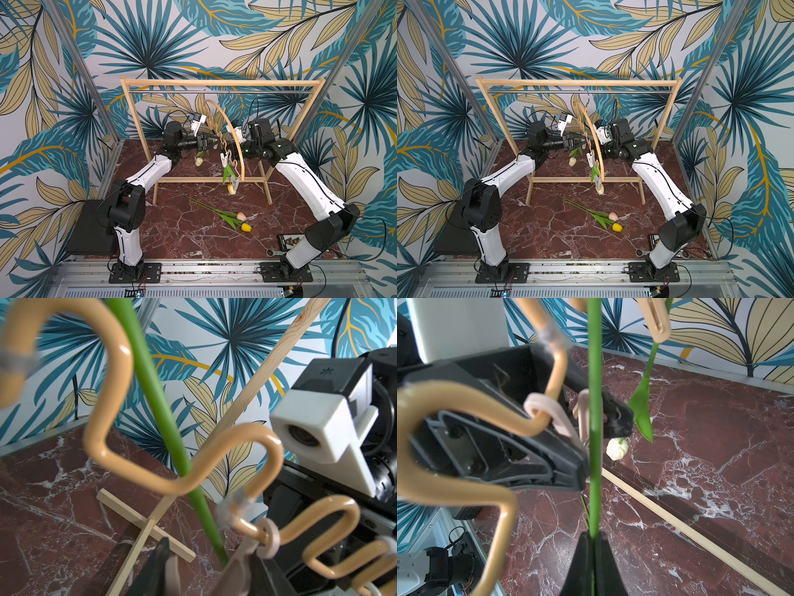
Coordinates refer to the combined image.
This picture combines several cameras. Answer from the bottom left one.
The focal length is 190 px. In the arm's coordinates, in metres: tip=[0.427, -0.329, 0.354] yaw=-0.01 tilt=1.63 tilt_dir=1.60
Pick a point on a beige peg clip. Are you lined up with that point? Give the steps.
Beige peg clip: pixel (231, 573)
Going straight down, the gripper lands at: (208, 543)
Error right in the picture ~ 0.008 m
Error up in the picture ~ -0.013 m
Picture right, in the arm's axes = (cos(yaw), sin(yaw)) = (cos(-0.01), sin(-0.01)) = (1.000, -0.010)
Picture up, in the arm's axes = (-sin(yaw), cos(yaw)) = (0.010, 1.000)
Move = error right * picture right + error up * picture up = 0.008 * (1.000, -0.010) + (-0.013) * (0.010, 1.000) = (0.008, -0.013) m
Target = tip + move = (0.427, -0.329) + (0.008, -0.013) = (0.435, -0.342) m
Length of the move = sqrt(0.008**2 + (-0.013)**2) = 0.015 m
Lined up (within 0.02 m)? 0.015 < 0.02, so yes
